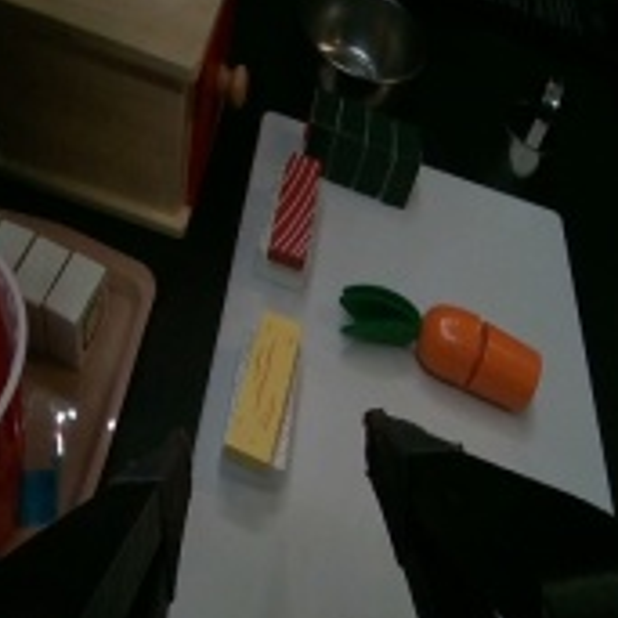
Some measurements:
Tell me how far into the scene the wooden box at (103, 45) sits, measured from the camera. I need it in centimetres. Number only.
32.3
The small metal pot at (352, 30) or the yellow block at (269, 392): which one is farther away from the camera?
small metal pot
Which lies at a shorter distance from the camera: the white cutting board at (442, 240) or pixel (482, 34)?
white cutting board at (442, 240)
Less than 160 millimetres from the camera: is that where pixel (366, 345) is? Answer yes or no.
no
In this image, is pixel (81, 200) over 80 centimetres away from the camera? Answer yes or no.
no
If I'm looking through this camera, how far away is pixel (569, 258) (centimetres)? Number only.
49.4
